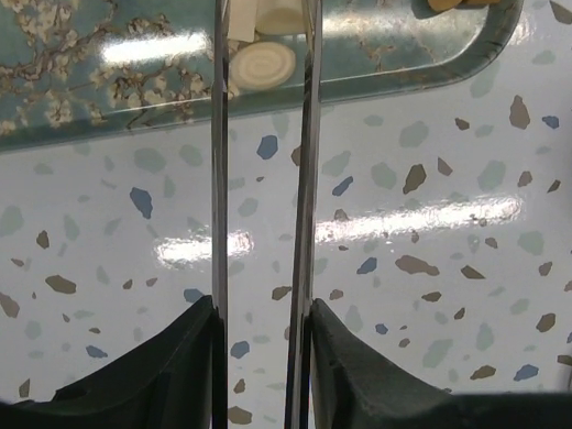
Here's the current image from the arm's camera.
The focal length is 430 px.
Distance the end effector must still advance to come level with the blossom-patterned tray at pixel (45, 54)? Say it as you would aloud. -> Six inches.
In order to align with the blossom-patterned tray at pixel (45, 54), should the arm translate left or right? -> Left.
